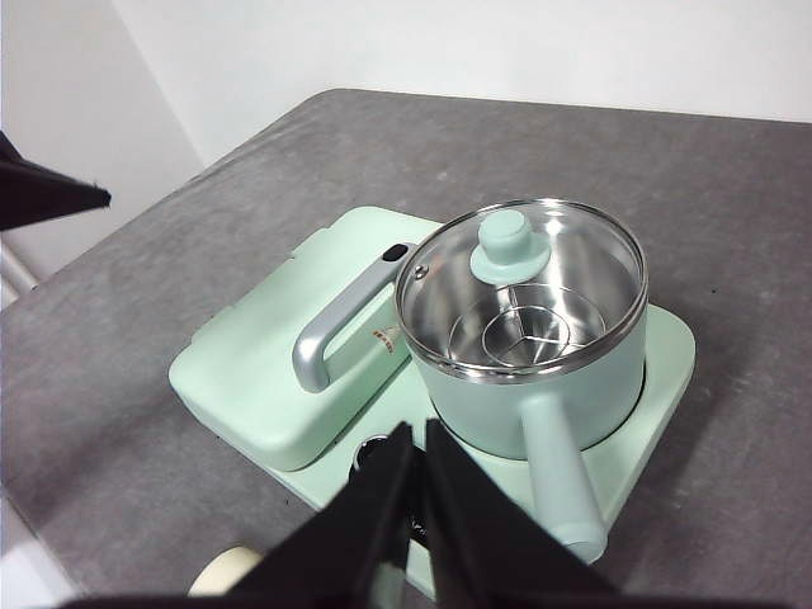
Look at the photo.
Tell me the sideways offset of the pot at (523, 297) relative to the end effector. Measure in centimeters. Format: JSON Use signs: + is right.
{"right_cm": 6.8}

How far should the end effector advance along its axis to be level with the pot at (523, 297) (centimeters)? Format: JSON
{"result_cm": 23.9}

